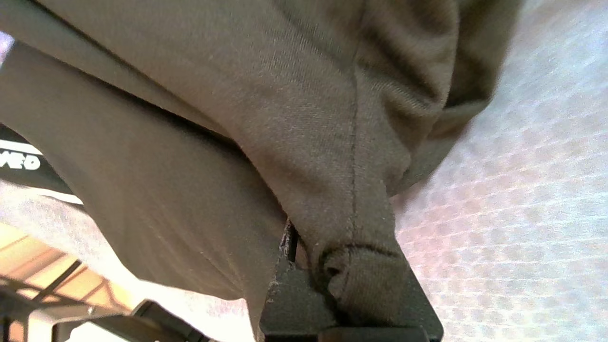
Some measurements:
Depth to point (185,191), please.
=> ~15.1 cm
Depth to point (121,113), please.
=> ~14.9 cm
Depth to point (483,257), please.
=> ~14.1 cm
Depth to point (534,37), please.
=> ~10.2 cm
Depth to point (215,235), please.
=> ~15.3 cm
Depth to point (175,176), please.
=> ~15.0 cm
